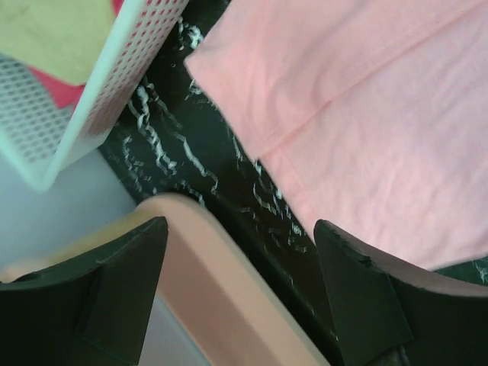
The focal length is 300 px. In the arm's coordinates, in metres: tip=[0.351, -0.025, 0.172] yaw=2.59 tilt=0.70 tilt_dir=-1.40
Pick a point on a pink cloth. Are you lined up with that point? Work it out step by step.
Pink cloth: at (356, 98)
Spot straight below the gripper: (325, 154)
Gap right in the image ≈ 0.021 m
Gap up in the image ≈ 0.052 m
Image right, in the arm's axes = (cos(yaw), sin(yaw)) = (cos(2.59), sin(2.59)) = (-0.852, 0.524)
Image up, in the arm's axes = (-sin(yaw), cos(yaw)) = (-0.524, -0.852)
Move = gap right * image right + gap up * image up = 0.021 * (-0.852, 0.524) + 0.052 * (-0.524, -0.852) = (-0.045, -0.033) m
Target = tip + move = (0.351, -0.025) + (-0.045, -0.033) = (0.306, -0.058) m
Distance to move = sqrt((-0.045)^2 + (-0.033)^2) = 0.056 m
Lined up (within 0.02 m)? 0.056 >= 0.02, so no
